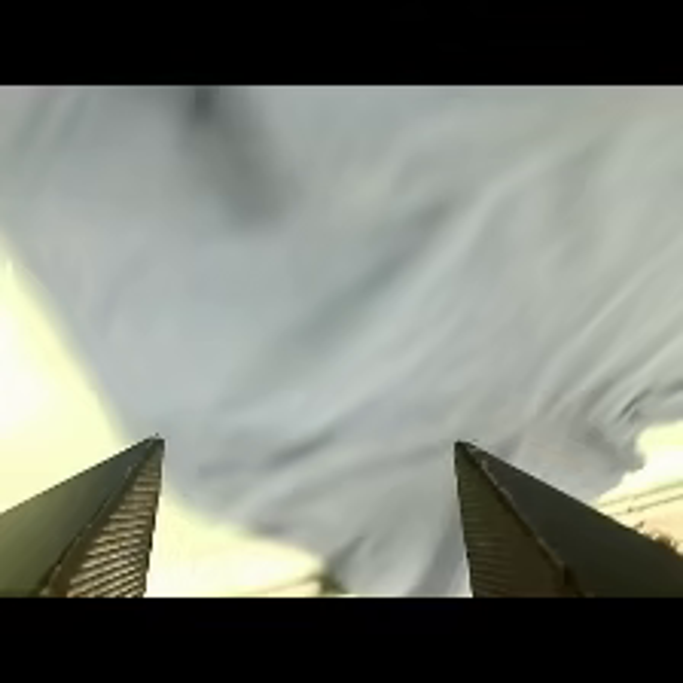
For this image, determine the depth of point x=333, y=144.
Roughly 0.19 m from the viewpoint.
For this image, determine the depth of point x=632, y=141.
Roughly 0.24 m from the viewpoint.
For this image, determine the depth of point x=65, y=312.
Roughly 0.20 m from the viewpoint.
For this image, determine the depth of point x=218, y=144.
Roughly 0.18 m from the viewpoint.
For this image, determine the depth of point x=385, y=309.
Roughly 0.25 m from the viewpoint.
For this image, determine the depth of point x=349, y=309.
Roughly 0.25 m from the viewpoint.
